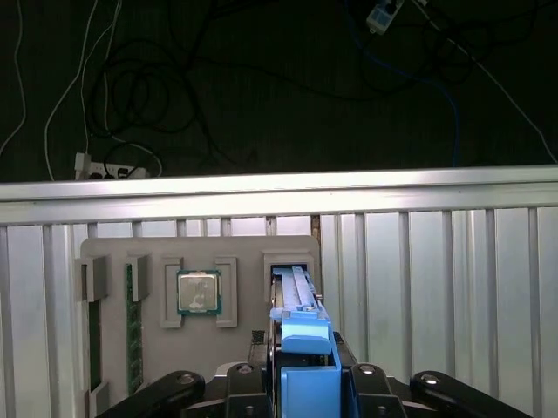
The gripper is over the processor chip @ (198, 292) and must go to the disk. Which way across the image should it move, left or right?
right
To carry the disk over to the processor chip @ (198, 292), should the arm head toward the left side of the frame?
yes
